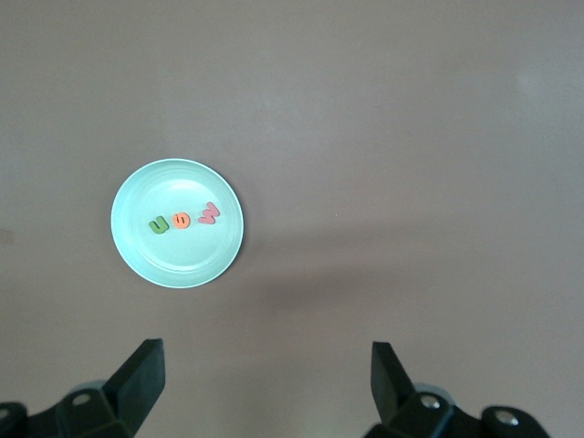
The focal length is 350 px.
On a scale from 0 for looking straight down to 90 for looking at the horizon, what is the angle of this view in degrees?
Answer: 7 deg.
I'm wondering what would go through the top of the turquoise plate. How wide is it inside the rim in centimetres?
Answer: 18.6 centimetres.
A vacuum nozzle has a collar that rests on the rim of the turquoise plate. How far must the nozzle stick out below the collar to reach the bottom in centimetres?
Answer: 2.0 centimetres.
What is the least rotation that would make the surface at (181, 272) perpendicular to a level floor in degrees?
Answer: 58 deg.
